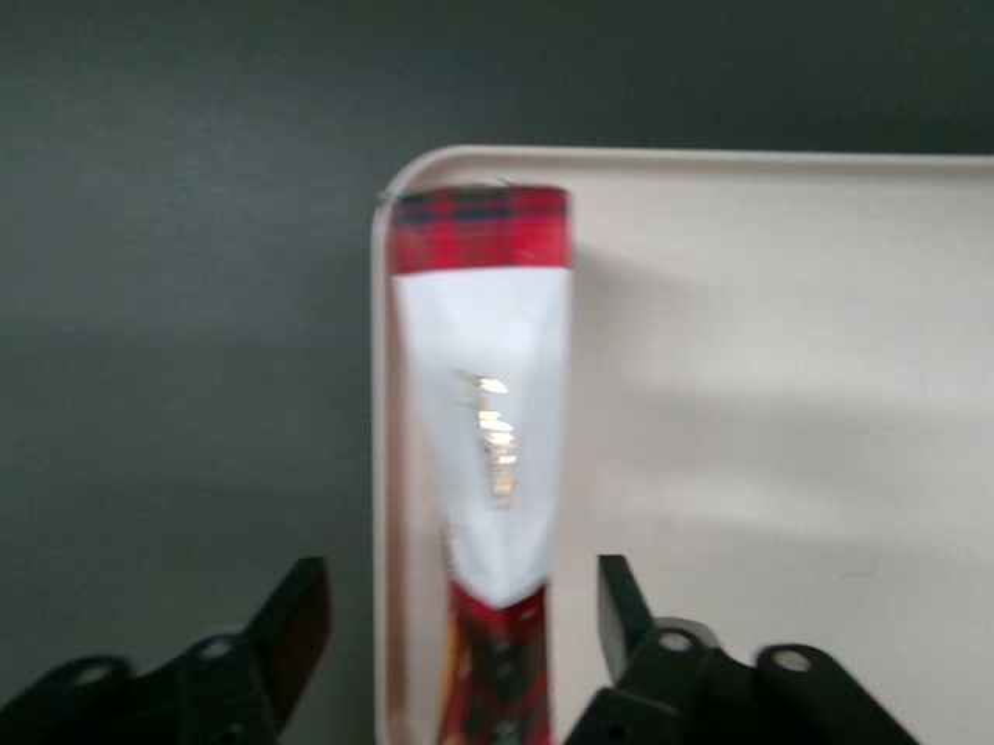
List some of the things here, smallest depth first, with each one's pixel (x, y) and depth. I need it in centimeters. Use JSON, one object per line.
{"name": "red plaid packet", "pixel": [496, 671], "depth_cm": 15.6}
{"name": "white plastic tray", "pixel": [781, 395], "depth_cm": 23.8}

